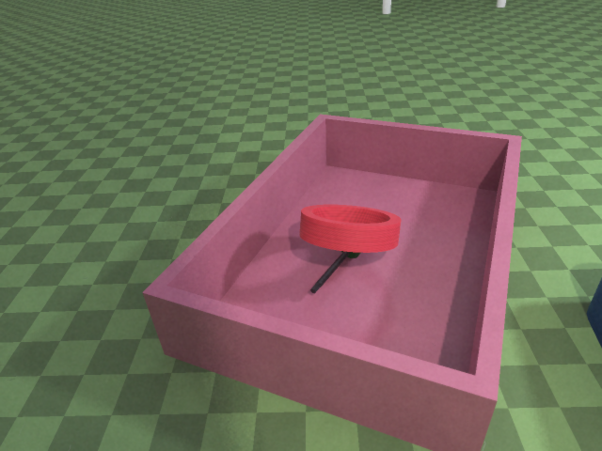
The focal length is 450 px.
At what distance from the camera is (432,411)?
0.291m

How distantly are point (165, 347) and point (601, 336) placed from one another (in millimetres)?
369

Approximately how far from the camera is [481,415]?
0.274 m

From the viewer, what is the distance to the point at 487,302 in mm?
325

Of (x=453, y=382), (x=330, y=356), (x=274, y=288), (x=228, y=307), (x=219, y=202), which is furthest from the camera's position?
(x=219, y=202)

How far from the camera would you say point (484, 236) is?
503 millimetres

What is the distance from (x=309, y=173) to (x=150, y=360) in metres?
0.316

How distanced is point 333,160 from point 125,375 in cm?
39.9

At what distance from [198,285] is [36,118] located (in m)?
0.705

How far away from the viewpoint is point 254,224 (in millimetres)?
480

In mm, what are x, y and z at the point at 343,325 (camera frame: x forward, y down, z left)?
(409, 91, -39)

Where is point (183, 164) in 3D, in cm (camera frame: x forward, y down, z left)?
(69.3, -9.3, 18.0)

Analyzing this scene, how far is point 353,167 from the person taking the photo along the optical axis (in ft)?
2.112

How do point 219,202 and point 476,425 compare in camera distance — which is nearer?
point 476,425

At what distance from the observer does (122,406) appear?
35.7 cm

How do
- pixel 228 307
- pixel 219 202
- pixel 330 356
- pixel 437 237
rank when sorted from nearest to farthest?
pixel 330 356
pixel 228 307
pixel 437 237
pixel 219 202

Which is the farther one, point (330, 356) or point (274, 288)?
point (274, 288)

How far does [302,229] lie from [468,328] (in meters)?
0.173

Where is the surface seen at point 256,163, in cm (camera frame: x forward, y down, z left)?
(68.5, -9.5, 6.8)

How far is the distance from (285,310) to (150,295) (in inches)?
5.14

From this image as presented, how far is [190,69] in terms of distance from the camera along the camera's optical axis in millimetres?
1108

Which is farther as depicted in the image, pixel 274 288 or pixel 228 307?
pixel 274 288

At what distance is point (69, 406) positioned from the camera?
1.181ft
